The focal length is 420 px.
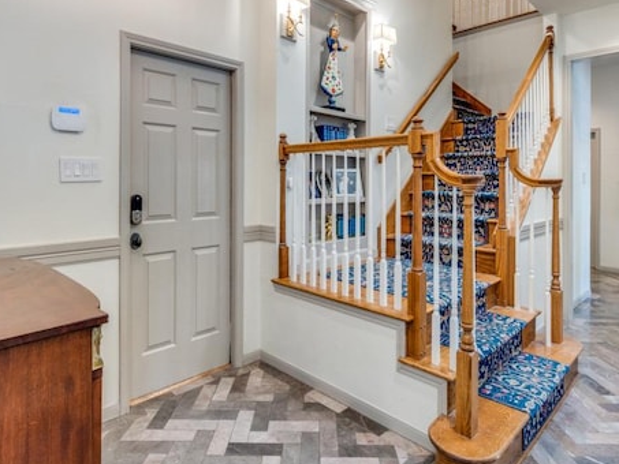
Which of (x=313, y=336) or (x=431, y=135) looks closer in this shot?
(x=431, y=135)

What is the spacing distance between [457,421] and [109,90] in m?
2.30

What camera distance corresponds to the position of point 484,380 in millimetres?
2214

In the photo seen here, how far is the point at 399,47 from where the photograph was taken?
3868 millimetres

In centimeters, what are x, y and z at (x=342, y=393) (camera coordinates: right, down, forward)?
(19, 92, 245)

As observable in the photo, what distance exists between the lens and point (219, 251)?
2.83 m

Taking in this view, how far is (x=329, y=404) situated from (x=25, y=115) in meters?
2.16

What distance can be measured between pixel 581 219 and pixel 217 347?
3.76 m

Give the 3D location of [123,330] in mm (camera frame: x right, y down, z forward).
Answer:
(-1018, 538, 2348)

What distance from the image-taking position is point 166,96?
2.47 m

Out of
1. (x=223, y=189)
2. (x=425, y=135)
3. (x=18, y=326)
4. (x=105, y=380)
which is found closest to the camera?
(x=18, y=326)

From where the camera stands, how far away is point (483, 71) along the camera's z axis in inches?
202

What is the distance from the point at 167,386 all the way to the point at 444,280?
1.86 m

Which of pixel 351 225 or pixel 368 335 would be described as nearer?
pixel 368 335

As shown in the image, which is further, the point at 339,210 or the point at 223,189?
the point at 339,210

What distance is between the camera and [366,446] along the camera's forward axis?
2.07 m

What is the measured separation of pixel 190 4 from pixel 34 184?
4.48 ft

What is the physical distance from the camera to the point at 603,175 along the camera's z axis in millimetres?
5768

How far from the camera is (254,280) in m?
2.96

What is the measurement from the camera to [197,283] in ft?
8.98

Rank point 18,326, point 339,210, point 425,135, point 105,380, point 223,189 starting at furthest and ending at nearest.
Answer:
point 339,210
point 223,189
point 105,380
point 425,135
point 18,326

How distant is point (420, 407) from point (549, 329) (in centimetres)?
125

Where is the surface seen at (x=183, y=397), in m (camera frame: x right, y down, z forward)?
(-0.74, 0.97, 2.55)
